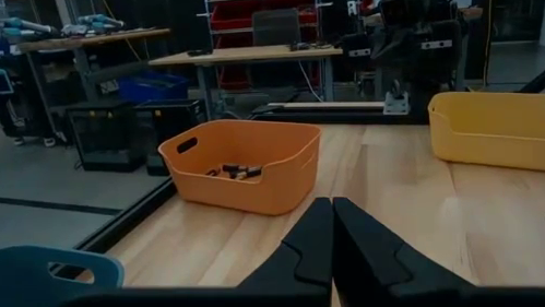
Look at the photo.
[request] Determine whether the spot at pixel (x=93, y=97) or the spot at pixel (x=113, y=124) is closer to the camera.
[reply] the spot at pixel (x=113, y=124)
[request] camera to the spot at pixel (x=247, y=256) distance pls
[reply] 14.7 inches
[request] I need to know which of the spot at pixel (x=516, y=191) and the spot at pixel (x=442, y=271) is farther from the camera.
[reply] the spot at pixel (x=516, y=191)
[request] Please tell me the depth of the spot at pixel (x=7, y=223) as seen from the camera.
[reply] 90.5 inches
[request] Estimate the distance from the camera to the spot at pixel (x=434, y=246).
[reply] 13.8 inches
